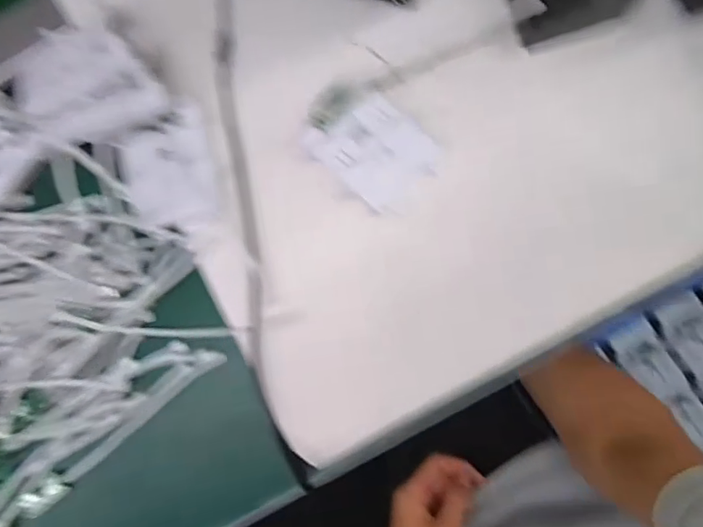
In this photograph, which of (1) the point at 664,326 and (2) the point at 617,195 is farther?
(1) the point at 664,326

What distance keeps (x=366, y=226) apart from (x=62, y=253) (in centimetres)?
20.4

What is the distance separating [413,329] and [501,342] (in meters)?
0.06

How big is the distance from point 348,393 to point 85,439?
0.18 m

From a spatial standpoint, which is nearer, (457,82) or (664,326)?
(457,82)

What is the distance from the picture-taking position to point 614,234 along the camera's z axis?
355 millimetres

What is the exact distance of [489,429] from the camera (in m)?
0.49

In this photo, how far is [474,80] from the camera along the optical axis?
0.36 m

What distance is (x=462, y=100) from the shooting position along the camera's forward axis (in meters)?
0.36

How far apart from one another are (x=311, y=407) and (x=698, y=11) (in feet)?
1.14

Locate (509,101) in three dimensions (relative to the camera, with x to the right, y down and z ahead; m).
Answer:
(0.107, -0.110, 0.365)

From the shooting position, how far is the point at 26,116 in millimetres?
353

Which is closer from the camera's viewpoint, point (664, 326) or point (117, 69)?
point (117, 69)

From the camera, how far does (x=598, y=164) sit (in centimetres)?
35.6

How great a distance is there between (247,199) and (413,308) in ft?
0.46

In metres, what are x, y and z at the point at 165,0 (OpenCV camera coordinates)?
(-0.127, -0.181, 0.368)

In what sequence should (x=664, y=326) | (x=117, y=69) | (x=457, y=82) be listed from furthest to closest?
(x=664, y=326) → (x=457, y=82) → (x=117, y=69)

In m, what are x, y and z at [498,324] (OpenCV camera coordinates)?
(0.103, 0.043, 0.376)

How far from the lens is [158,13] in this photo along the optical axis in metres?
0.36

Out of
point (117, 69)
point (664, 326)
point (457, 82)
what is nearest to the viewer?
point (117, 69)

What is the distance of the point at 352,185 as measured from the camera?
1.145ft

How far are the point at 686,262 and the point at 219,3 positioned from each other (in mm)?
352

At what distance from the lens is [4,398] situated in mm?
351
